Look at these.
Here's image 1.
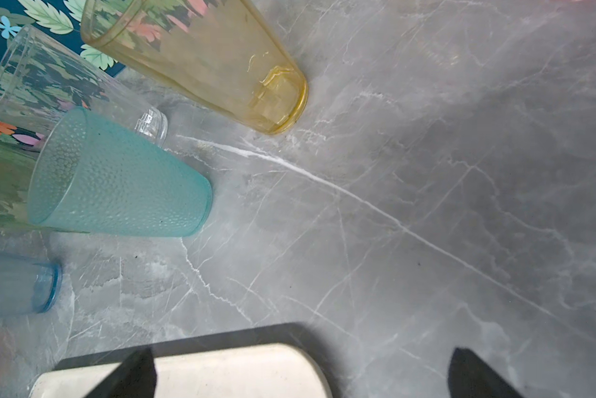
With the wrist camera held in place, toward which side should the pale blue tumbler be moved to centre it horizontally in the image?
Right.

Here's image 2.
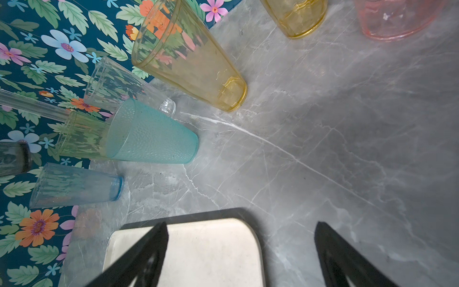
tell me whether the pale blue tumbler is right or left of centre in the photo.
Left.

